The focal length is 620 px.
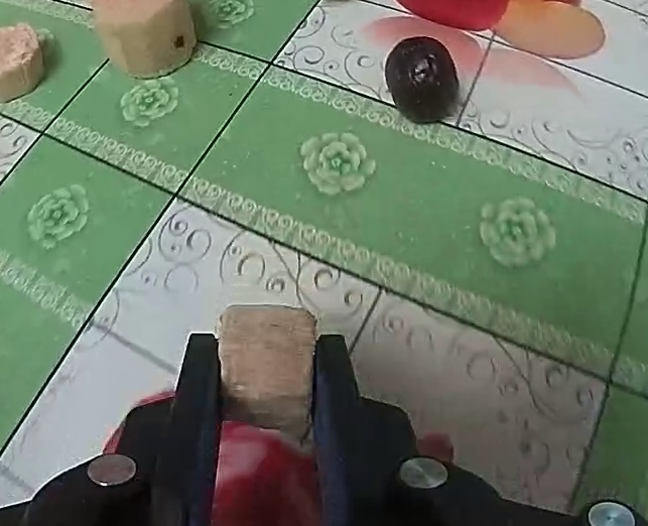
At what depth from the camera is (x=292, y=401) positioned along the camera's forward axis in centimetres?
11.1

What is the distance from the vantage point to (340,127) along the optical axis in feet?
0.631

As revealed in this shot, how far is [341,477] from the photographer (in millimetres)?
79

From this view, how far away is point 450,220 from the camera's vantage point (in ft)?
0.576

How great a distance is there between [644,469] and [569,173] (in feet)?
0.299

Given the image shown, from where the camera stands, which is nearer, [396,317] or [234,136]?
[396,317]

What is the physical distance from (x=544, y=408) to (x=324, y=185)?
0.293 feet

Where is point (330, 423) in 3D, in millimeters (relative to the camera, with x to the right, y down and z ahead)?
(1, 24, 91)

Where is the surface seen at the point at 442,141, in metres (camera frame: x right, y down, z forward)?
(0.038, -0.037, 0.189)

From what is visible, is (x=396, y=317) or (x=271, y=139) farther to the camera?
(x=271, y=139)

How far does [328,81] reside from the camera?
0.662 ft

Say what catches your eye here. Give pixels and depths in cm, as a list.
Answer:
- small tan cube-like chunk (266, 365): 11.2 cm
- dark plum (422, 78): 17.8 cm

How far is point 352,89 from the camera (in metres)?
0.199

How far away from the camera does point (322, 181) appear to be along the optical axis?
183mm

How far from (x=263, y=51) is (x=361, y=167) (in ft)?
0.200

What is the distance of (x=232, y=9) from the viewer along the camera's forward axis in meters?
0.221

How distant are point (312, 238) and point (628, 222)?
0.096 m

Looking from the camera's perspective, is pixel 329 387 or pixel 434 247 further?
pixel 434 247
